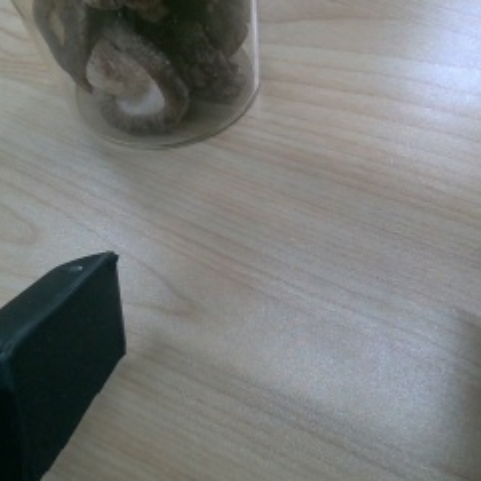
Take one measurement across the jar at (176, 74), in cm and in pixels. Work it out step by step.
Physical size ≈ 5.8 cm
Opposite edges: (55, 74), (257, 74)
Size in the image = 257 − 55 = 202 px
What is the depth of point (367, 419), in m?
0.094
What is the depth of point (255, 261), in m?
0.113
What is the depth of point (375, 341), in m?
0.103
